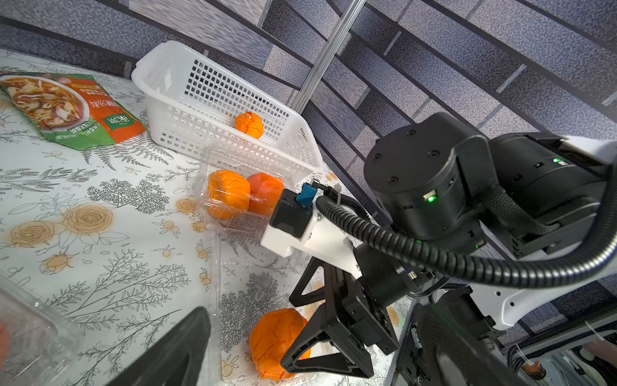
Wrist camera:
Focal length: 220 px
If a person described the green packet at pixel x=74, y=111 as being to the left of the orange at pixel x=228, y=185 here, did they get it right? yes
Would the green packet at pixel x=74, y=111 have a bigger row number than the orange at pixel x=228, y=185 in an image array where row 0 is the top? no
Sideways bump of the green packet at pixel x=74, y=111 with the gripper: trailing edge is right or left, camera view? right
